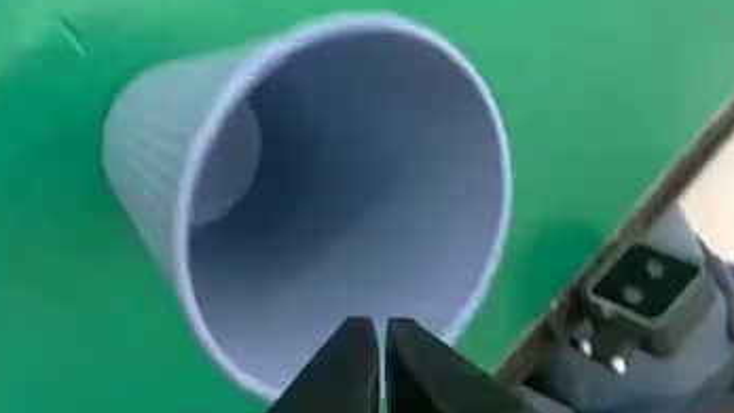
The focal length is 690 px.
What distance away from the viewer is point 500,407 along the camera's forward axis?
2.90 inches

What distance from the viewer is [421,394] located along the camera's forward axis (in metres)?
0.080

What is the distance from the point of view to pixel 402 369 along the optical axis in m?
0.087

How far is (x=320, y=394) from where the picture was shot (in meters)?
0.076

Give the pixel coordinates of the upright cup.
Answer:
(324, 189)

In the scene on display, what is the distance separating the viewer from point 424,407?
79 mm
